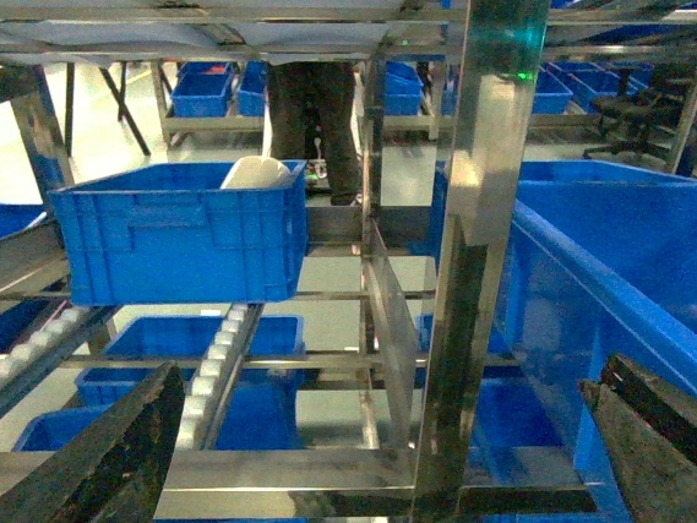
- How much more distant than the point at column 213, row 436 is the small blue crate at column 178, row 232 (cm)? A rough figure will do.
- That's about 18 centimetres.
- Need the camera-distance difference: the point at column 470, row 486 minus the point at column 109, row 439. Use cm. A rough figure will do.
- It's 32 centimetres deeper.
- From this vantage point, how far off is the point at column 529, row 483 (cm)? A rough figure will do.
- It's 40 centimetres away.
- How much further from the camera does the point at column 359, row 254 appear to be than the point at column 610, row 371 (cm)? A rough figure will do.
- Roughly 94 centimetres.
